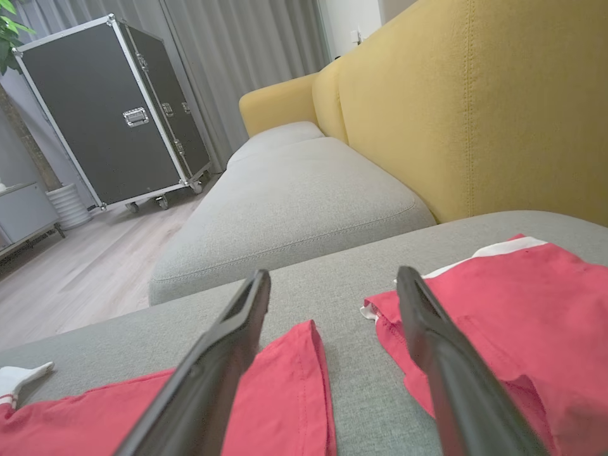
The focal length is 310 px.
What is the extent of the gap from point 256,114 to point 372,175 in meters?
2.186

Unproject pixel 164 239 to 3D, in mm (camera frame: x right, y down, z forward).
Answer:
(-821, 72, 1905)

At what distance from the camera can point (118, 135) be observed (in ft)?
7.908

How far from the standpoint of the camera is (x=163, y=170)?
252.1 cm

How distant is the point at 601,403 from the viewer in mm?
104

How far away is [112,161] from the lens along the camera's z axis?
8.103 ft

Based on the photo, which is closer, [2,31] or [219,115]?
[2,31]

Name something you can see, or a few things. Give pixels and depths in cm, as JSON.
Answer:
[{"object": "hem", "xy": [277, 392], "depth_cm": 19.9}, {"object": "black flight case", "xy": [106, 113], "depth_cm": 235.0}]

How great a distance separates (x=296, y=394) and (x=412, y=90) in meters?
0.577

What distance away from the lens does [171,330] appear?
0.319 meters

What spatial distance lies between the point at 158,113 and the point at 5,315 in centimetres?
157.5

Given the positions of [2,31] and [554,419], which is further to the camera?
[2,31]

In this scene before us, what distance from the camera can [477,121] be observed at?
0.454 meters

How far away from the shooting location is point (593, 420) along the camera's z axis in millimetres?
103

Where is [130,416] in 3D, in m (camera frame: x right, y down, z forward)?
(-0.122, 0.133, 0.216)

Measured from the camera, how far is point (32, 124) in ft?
10.065

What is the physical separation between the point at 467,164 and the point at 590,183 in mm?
218
